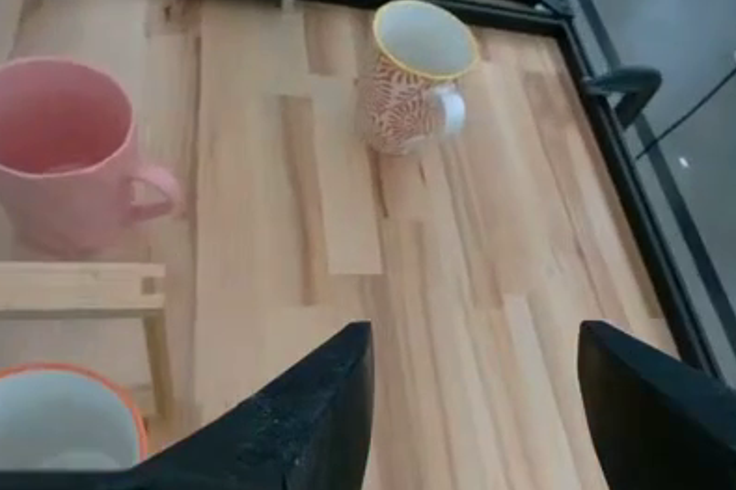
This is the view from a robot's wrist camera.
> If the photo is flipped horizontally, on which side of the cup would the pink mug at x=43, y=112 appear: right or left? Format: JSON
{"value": "right"}
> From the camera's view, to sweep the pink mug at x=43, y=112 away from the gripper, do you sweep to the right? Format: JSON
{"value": "no"}
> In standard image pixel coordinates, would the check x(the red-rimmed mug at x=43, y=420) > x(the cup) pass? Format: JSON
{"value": "no"}
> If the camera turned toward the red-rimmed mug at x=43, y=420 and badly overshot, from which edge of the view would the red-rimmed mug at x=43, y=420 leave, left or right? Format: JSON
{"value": "right"}
